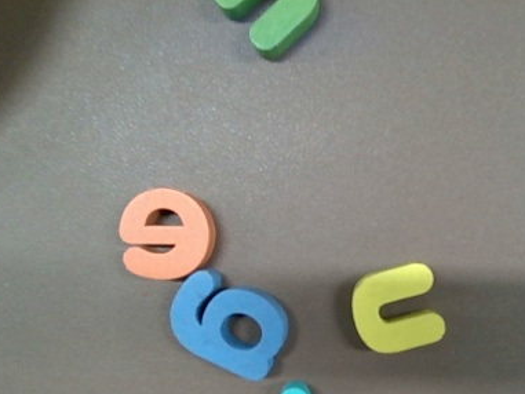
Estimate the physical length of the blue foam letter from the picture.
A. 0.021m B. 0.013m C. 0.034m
C.

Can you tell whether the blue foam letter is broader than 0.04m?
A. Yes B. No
B.

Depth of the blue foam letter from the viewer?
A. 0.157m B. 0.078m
A.

